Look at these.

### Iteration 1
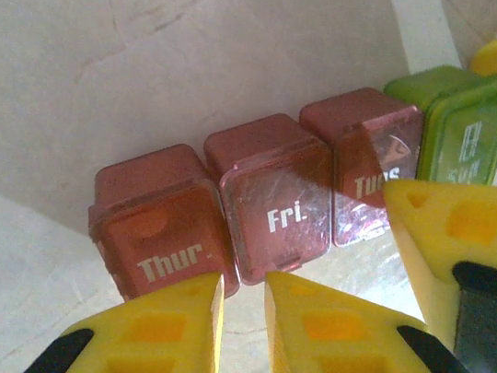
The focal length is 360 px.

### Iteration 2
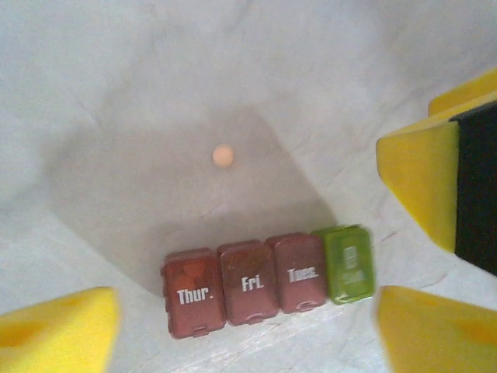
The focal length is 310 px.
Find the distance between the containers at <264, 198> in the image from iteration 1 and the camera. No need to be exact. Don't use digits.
Nine centimetres.
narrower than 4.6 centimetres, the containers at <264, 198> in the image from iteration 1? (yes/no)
Yes.
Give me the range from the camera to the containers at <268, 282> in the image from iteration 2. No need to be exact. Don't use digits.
Sixteen centimetres.
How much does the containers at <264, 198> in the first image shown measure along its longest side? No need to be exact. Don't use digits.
Four centimetres.
